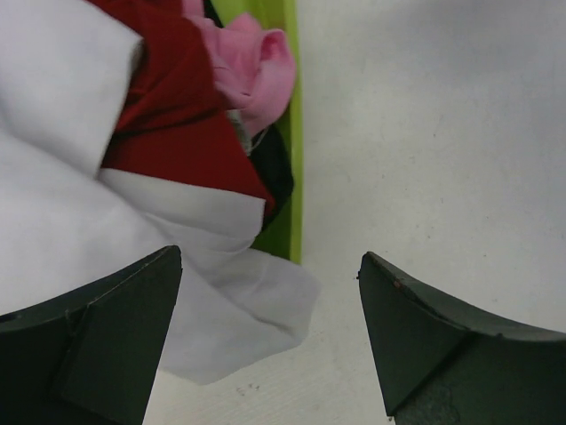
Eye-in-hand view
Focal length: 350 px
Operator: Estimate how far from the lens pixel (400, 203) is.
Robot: It's 35.7cm away.
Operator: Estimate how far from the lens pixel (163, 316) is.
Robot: It's 12.7cm away.
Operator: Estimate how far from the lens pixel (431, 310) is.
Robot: It's 8.3cm away.
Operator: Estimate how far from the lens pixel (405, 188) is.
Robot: It's 35.7cm away.
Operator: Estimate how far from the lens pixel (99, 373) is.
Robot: It's 8.4cm away.
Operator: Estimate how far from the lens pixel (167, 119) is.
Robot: It's 19.0cm away.
